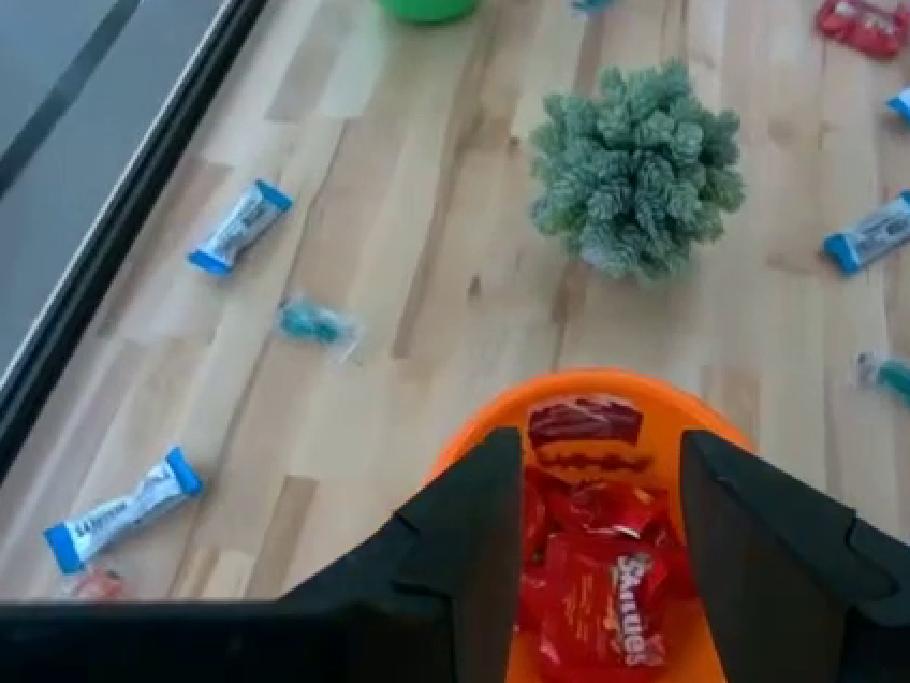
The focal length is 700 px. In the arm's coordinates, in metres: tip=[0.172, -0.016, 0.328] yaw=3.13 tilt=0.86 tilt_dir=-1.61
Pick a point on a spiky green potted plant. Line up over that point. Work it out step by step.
Spiky green potted plant: pixel (636, 151)
Going straight down, the gripper lands at: (545, 646)
Gap right in the picture ~ 0.054 m
Gap up in the picture ~ 0.273 m
Picture right, in the arm's axes = (cos(yaw), sin(yaw)) = (cos(3.13), sin(3.13)) = (-1.000, 0.012)
Picture up, in the arm's axes = (-sin(yaw), cos(yaw)) = (-0.012, -1.000)
Move = gap right * picture right + gap up * picture up = 0.054 * (-1.000, 0.012) + 0.273 * (-0.012, -1.000) = (-0.057, -0.272) m
New position = tip + move = (0.172, -0.016) + (-0.057, -0.272) = (0.115, -0.288) m
Distance to move = sqrt((-0.057)**2 + (-0.272)**2) = 0.278 m
Already lined up (within 0.02 m)? 0.278 >= 0.02, so no
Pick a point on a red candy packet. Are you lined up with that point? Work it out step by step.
Red candy packet: pixel (604, 651)
Going straight down, the gripper lands at: (545, 646)
Gap right in the picture ~ 0.030 m
Gap up in the picture ~ -0.004 m
Picture right, in the arm's axes = (cos(yaw), sin(yaw)) = (cos(3.13), sin(3.13)) = (-1.000, 0.012)
Picture up, in the arm's axes = (-sin(yaw), cos(yaw)) = (-0.012, -1.000)
Move = gap right * picture right + gap up * picture up = 0.030 * (-1.000, 0.012) + (-0.004) * (-0.012, -1.000) = (-0.030, 0.004) m
New position = tip + move = (0.172, -0.016) + (-0.030, 0.004) = (0.142, -0.012) m
Distance to move = sqrt((-0.030)**2 + 0.004**2) = 0.030 m
Lined up (within 0.02 m)? 0.030 >= 0.02, so no
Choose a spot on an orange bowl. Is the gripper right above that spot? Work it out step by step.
Orange bowl: pixel (623, 385)
Going straight down, the gripper lands at: (545, 646)
Gap right in the picture ~ 0.036 m
Gap up in the picture ~ 0.110 m
Picture right, in the arm's axes = (cos(yaw), sin(yaw)) = (cos(3.13), sin(3.13)) = (-1.000, 0.012)
Picture up, in the arm's axes = (-sin(yaw), cos(yaw)) = (-0.012, -1.000)
Move = gap right * picture right + gap up * picture up = 0.036 * (-1.000, 0.012) + 0.110 * (-0.012, -1.000) = (-0.037, -0.110) m
New position = tip + move = (0.172, -0.016) + (-0.037, -0.110) = (0.135, -0.126) m
Distance to move = sqrt((-0.037)**2 + (-0.110)**2) = 0.116 m
Lined up (within 0.02 m)? 0.116 >= 0.02, so no
